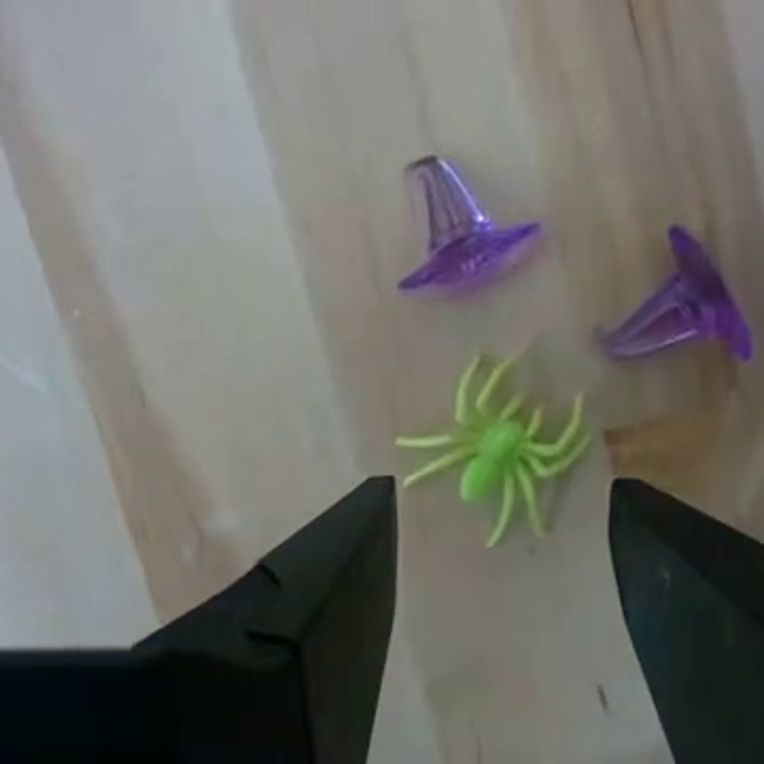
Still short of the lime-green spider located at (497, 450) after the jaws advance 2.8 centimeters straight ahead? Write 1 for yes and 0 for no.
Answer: 0
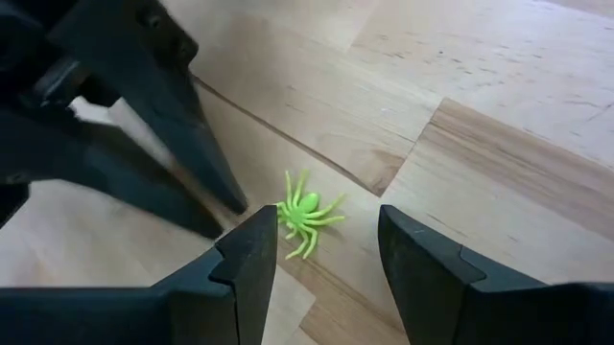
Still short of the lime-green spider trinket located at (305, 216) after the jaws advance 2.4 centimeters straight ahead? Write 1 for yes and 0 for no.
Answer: 0
